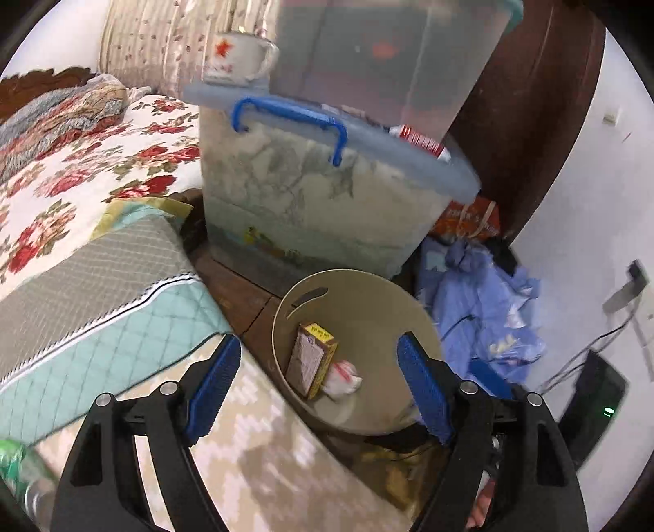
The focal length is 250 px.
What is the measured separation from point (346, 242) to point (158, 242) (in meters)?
0.264

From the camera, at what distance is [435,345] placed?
0.298m

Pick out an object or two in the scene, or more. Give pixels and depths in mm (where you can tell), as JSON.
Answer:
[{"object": "blue handle", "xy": [294, 116], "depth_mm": 236}, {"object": "white mug", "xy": [237, 55]}, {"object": "clear tub", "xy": [310, 213]}, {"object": "white-and-red wad", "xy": [343, 378], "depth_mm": 371}, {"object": "yellow-and-brown box", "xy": [310, 360], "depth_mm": 347}, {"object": "beige bin", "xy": [425, 327], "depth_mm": 320}]

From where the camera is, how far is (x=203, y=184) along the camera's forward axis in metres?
0.411

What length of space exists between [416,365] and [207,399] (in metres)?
0.081

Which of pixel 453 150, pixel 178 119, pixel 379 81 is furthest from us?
pixel 178 119

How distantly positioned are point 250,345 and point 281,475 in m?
0.328

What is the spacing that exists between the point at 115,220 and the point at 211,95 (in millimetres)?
252

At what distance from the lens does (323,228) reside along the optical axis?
36.0 centimetres

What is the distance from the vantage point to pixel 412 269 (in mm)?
708

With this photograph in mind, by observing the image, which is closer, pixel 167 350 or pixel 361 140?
pixel 167 350

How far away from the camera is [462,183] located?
0.820 feet

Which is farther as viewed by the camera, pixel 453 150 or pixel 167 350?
pixel 453 150

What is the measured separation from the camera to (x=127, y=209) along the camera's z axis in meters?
0.328

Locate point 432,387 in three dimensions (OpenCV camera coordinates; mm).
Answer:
(38, 38, 74)

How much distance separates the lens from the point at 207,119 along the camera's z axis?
1.007 ft

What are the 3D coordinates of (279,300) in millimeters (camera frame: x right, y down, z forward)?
(-89, 53, 538)

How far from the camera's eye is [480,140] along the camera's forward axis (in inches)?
32.44
